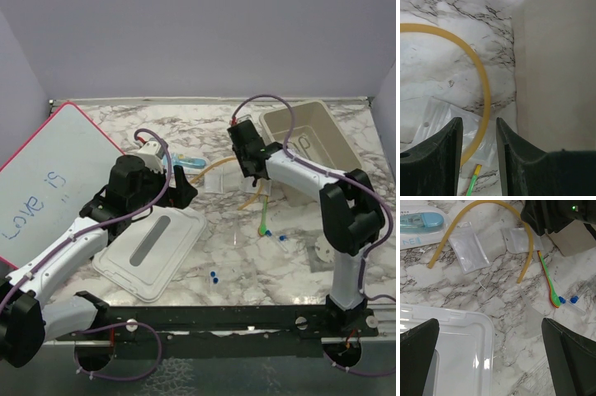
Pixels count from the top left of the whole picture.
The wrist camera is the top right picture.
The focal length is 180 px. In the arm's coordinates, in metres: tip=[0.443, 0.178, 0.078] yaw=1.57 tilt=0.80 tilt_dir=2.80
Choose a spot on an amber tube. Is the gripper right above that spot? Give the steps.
Amber tube: pixel (487, 98)
Where the gripper would land: (464, 110)
Error right in the picture ≈ 0.028 m
Error up in the picture ≈ 0.012 m
Picture right, in the arm's axes = (cos(yaw), sin(yaw)) = (cos(1.57), sin(1.57)) = (0.001, 1.000)
Picture up, in the arm's axes = (-sin(yaw), cos(yaw)) = (-1.000, 0.001)
Move = error right × picture right + error up × picture up = 0.028 × (0.001, 1.000) + 0.012 × (-1.000, 0.001) = (-0.012, 0.028) m
Target = tip + move = (0.443, 0.178) + (-0.012, 0.028) = (0.431, 0.206) m
Distance to move = √((-0.012)² + 0.028²) = 0.030 m
Lined up (within 0.02 m)? 0.030 ≥ 0.02, so no
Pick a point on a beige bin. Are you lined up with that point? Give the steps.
Beige bin: pixel (556, 81)
Where the gripper would land: (464, 110)
Error right in the picture ≈ 0.051 m
Error up in the picture ≈ 0.033 m
Picture right, in the arm's axes = (cos(yaw), sin(yaw)) = (cos(1.57), sin(1.57)) = (0.001, 1.000)
Picture up, in the arm's axes = (-sin(yaw), cos(yaw)) = (-1.000, 0.001)
Move = error right × picture right + error up × picture up = 0.051 × (0.001, 1.000) + 0.033 × (-1.000, 0.001) = (-0.033, 0.051) m
Target = tip + move = (0.443, 0.178) + (-0.033, 0.051) = (0.410, 0.229) m
Distance to move = √((-0.033)² + 0.051²) = 0.061 m
Lined up (within 0.02 m)? 0.061 ≥ 0.02, so no
